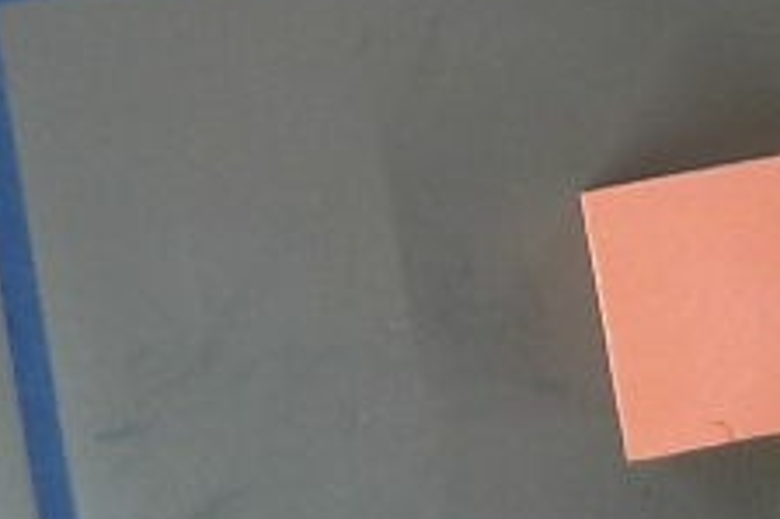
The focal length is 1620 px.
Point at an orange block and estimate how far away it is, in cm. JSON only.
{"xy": [729, 269], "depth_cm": 36.7}
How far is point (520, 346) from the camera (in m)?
0.385
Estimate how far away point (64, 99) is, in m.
0.381
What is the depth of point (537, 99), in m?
0.379
